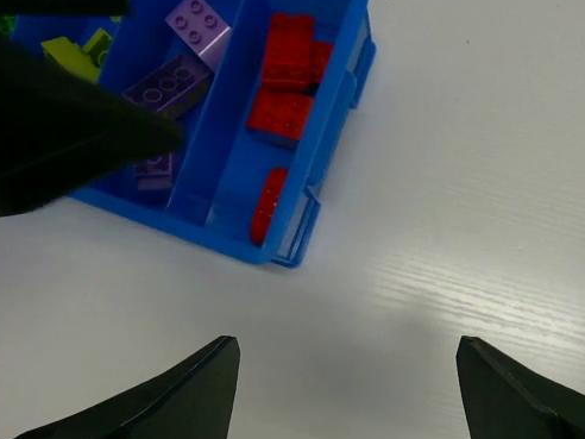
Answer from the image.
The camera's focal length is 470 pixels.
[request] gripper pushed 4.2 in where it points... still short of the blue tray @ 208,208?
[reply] Yes.
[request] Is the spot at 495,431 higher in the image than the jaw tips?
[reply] No.
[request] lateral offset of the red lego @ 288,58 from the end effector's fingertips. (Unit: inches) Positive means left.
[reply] 1.7
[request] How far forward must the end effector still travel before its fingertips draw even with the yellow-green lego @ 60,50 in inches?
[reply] 11.3
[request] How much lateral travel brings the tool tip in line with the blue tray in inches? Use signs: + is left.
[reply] 4.4
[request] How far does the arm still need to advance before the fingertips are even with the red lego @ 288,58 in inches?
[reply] 9.8
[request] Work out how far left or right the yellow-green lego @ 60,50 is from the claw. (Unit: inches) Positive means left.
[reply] 8.7
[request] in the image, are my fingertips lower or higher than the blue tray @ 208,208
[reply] Lower.
